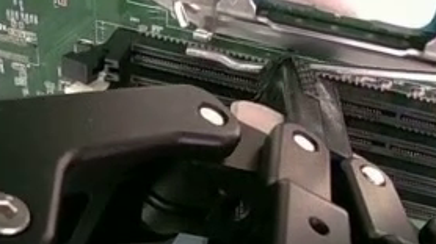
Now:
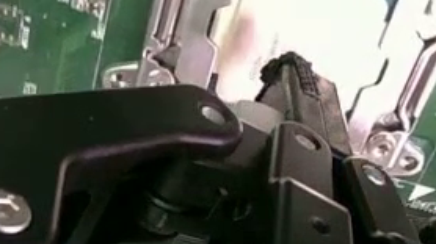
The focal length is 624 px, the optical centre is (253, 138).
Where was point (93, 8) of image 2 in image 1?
out of view
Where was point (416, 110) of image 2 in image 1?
out of view
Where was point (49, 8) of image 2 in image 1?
out of view
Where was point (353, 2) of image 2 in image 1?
out of view
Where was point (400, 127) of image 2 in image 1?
out of view
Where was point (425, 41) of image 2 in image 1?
out of view
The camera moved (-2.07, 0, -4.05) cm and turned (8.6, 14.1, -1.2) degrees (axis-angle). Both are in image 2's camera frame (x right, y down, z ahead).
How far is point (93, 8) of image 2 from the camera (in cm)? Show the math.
Same point in image 1: out of view, so can't triangulate
Estimated depth ~ 17.8 cm
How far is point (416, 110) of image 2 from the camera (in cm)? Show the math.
Same point in image 1: out of view, so can't triangulate
Estimated depth ~ 18.6 cm
